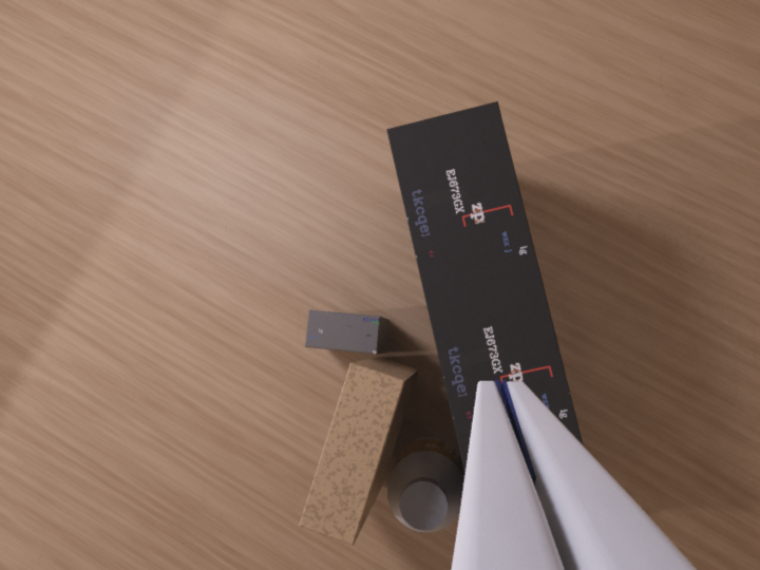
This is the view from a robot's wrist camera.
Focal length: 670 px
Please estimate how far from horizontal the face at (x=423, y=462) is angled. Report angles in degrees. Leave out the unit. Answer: 61
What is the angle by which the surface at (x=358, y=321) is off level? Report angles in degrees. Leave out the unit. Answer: 1
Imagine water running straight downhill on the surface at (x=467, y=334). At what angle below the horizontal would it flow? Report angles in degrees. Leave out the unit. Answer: 0
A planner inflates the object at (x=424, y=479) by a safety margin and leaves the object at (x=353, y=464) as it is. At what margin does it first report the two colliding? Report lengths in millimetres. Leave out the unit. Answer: 6
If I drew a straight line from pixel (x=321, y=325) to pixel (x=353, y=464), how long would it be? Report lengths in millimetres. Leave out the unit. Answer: 123
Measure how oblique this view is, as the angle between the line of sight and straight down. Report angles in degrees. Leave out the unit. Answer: 8
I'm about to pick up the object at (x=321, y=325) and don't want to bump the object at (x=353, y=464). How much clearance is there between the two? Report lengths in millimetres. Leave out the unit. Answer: 4
